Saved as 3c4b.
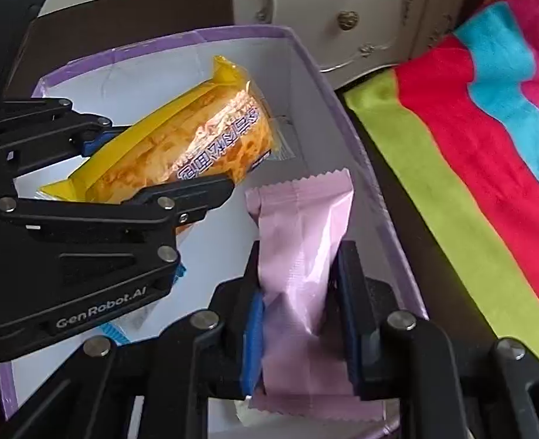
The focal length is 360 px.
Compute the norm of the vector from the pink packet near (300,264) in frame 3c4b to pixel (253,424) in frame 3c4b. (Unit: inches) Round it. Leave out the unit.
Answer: 7
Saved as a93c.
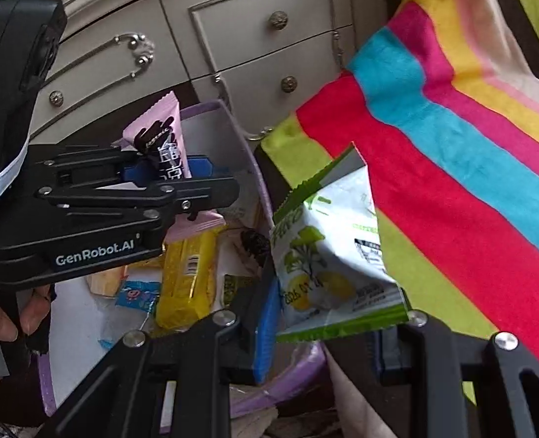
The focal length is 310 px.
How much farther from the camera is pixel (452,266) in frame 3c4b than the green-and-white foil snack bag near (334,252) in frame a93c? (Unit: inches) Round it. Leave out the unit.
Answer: 4
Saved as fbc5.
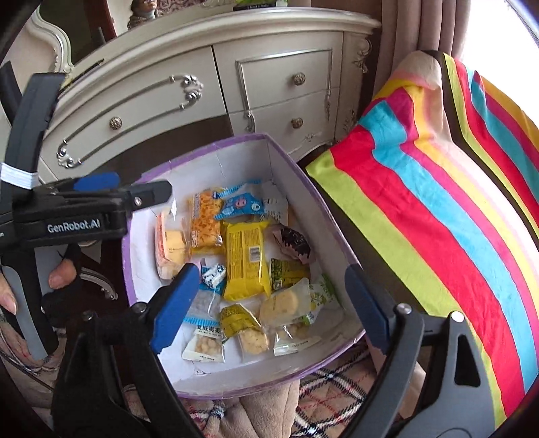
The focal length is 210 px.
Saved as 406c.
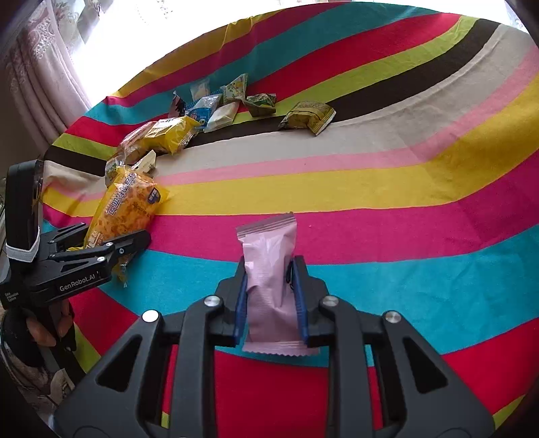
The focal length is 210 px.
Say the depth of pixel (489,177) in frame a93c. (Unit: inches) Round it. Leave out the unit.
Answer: 8
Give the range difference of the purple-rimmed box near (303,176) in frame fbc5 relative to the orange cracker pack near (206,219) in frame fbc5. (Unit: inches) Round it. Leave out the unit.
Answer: -3
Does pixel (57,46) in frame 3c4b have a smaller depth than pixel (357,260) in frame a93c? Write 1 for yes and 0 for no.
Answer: 0
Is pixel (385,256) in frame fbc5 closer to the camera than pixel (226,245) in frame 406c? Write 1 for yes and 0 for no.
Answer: 0
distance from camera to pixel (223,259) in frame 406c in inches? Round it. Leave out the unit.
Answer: 6
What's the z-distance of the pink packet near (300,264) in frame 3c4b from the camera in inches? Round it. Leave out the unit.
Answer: 4
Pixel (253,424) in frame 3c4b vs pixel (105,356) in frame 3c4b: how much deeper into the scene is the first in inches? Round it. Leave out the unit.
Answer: 6
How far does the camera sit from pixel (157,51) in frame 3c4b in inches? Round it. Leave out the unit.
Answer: 12
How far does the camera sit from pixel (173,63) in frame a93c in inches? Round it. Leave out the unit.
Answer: 16
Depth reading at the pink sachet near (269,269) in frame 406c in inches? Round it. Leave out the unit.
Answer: 4
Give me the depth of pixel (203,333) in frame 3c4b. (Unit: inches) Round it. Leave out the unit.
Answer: 3
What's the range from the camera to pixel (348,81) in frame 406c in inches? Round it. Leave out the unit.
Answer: 9
